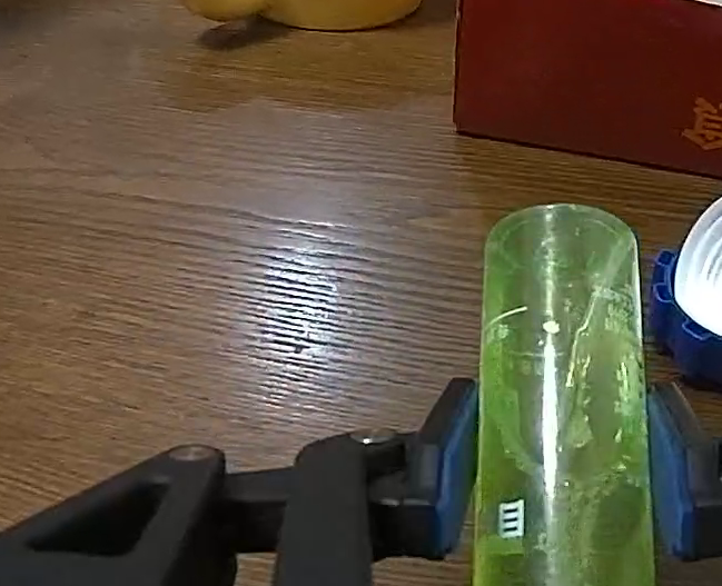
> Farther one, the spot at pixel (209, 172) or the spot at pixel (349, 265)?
the spot at pixel (209, 172)
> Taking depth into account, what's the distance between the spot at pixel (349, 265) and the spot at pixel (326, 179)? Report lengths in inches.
1.9 in
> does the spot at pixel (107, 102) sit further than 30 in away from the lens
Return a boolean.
false
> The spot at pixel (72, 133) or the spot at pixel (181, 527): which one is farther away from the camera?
the spot at pixel (72, 133)
